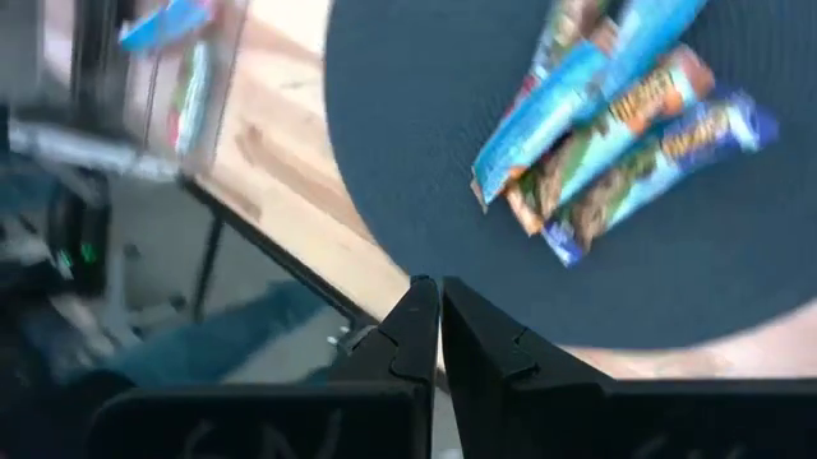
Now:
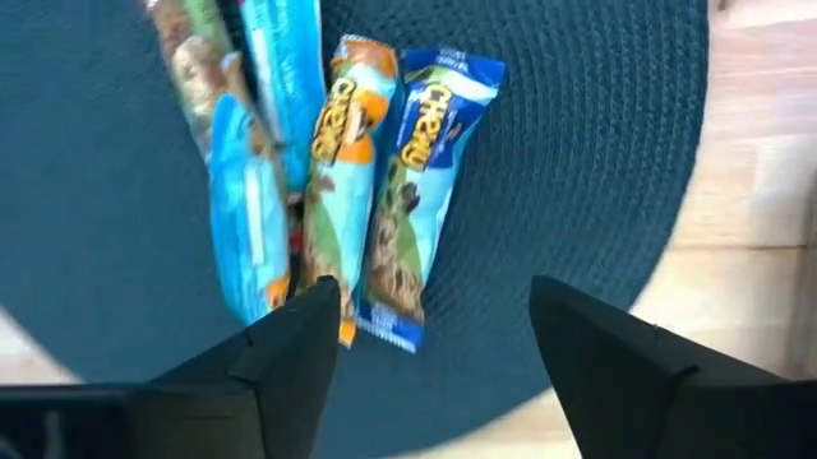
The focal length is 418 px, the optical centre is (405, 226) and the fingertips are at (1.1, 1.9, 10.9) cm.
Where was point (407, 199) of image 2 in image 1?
[644, 171]
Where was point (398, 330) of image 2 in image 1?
[565, 247]
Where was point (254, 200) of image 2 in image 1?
[558, 115]
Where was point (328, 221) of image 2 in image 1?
[583, 153]
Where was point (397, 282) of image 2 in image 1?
[593, 216]
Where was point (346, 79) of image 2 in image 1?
[669, 78]
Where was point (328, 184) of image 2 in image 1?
[603, 131]
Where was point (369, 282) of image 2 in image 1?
[573, 206]
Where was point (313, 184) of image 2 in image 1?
[594, 123]
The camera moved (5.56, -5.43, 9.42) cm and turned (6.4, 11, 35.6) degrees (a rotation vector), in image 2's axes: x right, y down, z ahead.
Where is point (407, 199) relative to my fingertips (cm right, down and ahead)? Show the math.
In image 1: (644, 171)
Lens distortion: small
With the camera's turn undone = (644, 171) rotated by (-6.4, -11, -35.6) degrees = (493, 124)
Parallax in x = 493 - 407 = 86 px
Pixels from centre = 493 - 405 = 88 px
Depth = (focal length * move right - pixels from centre * move ahead) / parallax = (418 * 5.56 - 88 * 9.42) / 86 = (2324.08 - 828.96) / 86 = 1495.12 / 86 = 17.4 cm
Right of the camera = (x - centre x) * depth / focal length = (407 - 405) * 17.4 / 418 = 0.1 cm
Down from the camera = (y - centre y) * depth / focal length = (199 - 226) * 17.4 / 418 = -1.1 cm
From the fingertips = (right, down, depth) - fingertips = (0.1, -1.1, 17.4) - (1.1, 1.9, 10.9) = (-1.0, -3.0, 6.5) cm
If I closed now, would that point be between the fingertips? no
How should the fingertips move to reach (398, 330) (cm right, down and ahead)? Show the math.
In image 1: (565, 247)
Lens distortion: small
With the camera's turn undone = (565, 247) rotated by (-6.4, -11, -35.6) degrees = (480, 220)
Parallax in y = 220 - 330 = -110 px
Pixels from centre = 220 - 226 = -6 px
Depth = (focal length * move down - pixels from centre * move ahead) / parallax = (418 * (-5.43) - (-6) * 9.42) / (-110) = (-2269.74 - (-56.52)) / (-110) = -2213.22 / (-110) = 20.1 cm
Right of the camera = (x - centre x) * depth / focal length = (398 - 405) * 20.1 / 418 = -0.3 cm
Down from the camera = (y - centre y) * depth / focal length = (330 - 226) * 20.1 / 418 = 5.0 cm
From the fingertips = (right, down, depth) - fingertips = (-0.3, 5.0, 20.1) - (1.1, 1.9, 10.9) = (-1.4, 3.1, 9.2) cm
If I closed now, would that point be between the fingertips? no
